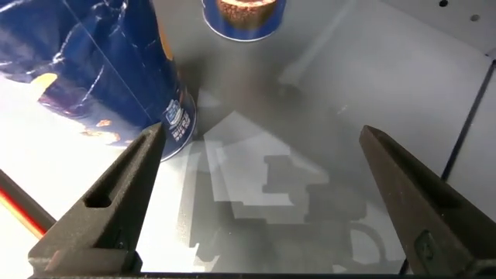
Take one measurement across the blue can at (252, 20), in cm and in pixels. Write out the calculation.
Physical span ≈ 6.3 cm
Opposite edges: (205, 20), (281, 20)
Span in pixels = 281 - 205 = 76 px
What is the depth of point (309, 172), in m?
0.18
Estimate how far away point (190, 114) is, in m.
0.17
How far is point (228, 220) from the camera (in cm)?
16.6
